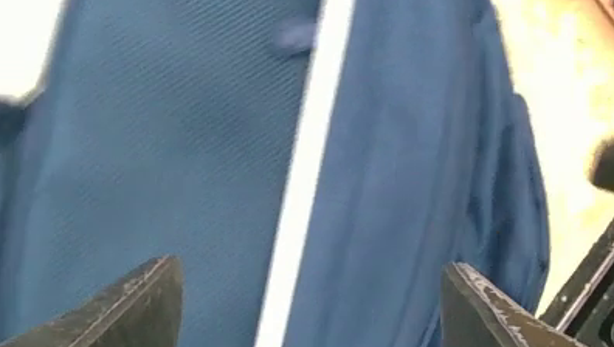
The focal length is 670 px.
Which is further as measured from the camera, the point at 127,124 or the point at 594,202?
the point at 594,202

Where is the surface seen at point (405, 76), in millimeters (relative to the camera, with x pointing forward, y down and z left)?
(288, -42, -43)

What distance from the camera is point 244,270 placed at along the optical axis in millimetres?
270

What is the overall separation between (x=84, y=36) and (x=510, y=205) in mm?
211

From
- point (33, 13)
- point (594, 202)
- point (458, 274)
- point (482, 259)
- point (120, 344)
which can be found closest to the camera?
point (120, 344)

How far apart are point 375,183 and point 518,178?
3.51 inches

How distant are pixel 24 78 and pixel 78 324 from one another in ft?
0.572

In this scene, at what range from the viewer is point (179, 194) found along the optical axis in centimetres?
26.4

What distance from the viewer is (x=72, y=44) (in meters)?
0.257

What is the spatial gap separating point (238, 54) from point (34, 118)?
0.264 feet

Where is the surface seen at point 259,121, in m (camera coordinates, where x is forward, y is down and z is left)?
(0.271, -0.021, 0.019)

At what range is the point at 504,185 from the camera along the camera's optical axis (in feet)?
1.084

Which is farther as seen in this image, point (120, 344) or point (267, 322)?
point (267, 322)

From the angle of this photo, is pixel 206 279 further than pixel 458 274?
Yes

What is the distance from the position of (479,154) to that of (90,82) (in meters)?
0.180

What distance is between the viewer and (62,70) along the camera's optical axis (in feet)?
0.840

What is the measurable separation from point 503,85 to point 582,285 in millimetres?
156

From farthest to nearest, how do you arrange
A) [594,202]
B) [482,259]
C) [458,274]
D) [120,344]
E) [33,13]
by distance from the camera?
[594,202] → [482,259] → [33,13] → [458,274] → [120,344]

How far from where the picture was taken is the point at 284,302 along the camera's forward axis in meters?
0.273

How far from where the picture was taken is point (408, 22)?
0.937ft

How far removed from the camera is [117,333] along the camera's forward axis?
106 millimetres

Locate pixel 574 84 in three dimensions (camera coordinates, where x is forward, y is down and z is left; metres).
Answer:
(0.421, -0.058, -0.173)

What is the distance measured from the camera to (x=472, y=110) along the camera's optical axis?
31.2cm
